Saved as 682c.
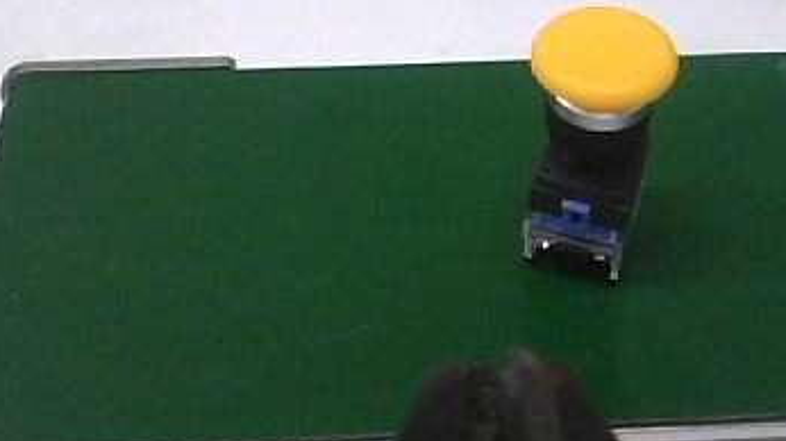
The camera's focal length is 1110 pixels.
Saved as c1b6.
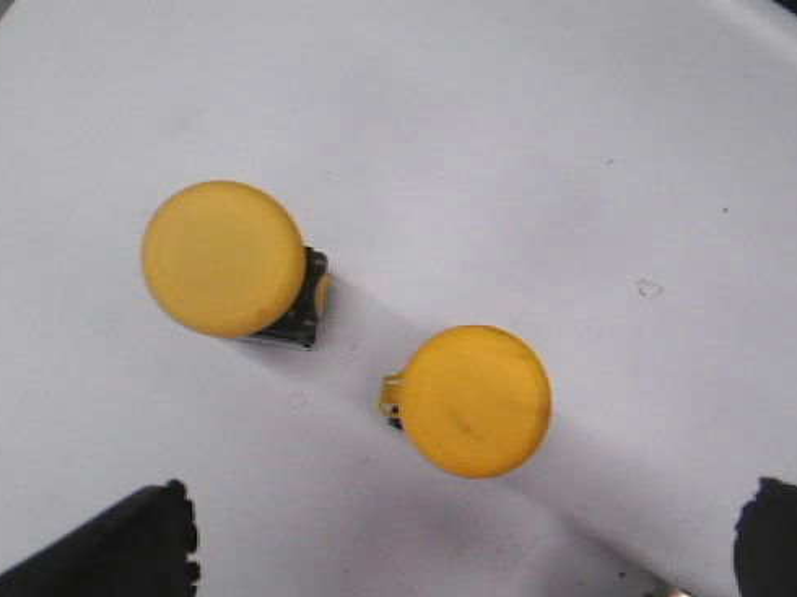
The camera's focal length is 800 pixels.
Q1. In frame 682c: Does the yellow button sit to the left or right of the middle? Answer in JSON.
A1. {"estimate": "right"}

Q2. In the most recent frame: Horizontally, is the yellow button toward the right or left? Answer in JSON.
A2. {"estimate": "left"}

